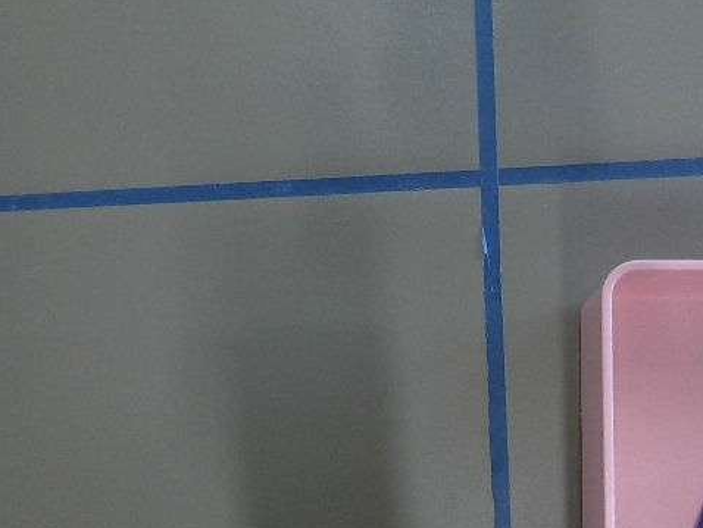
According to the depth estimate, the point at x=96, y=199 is 43 centimeters from the camera.
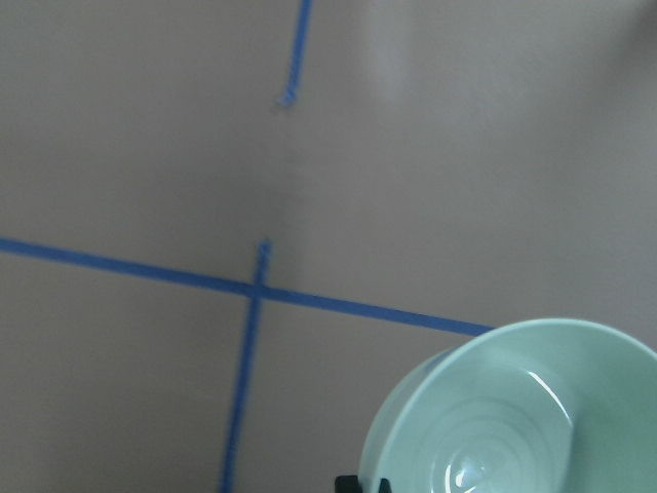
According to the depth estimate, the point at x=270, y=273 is 37 centimeters from the camera.
